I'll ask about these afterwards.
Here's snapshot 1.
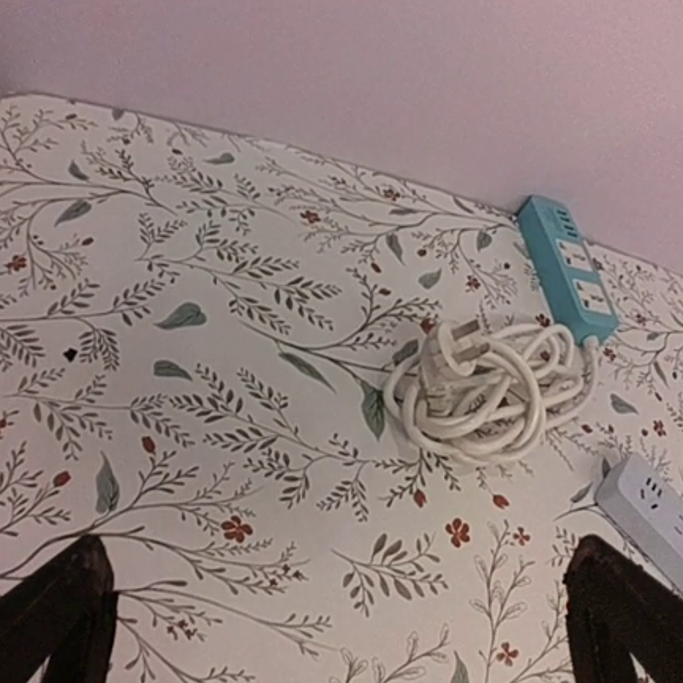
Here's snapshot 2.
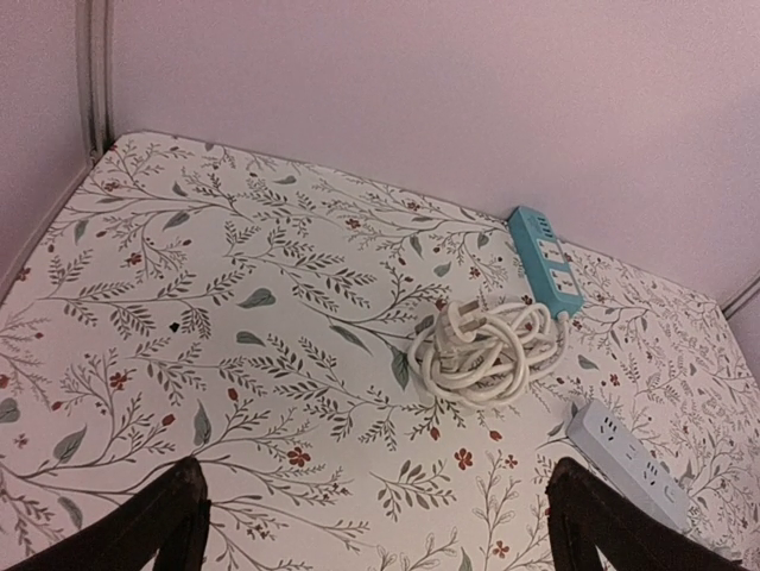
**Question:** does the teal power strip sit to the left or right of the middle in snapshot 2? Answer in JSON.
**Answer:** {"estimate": "right"}

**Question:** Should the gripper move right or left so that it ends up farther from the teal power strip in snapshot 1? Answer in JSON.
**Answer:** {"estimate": "left"}

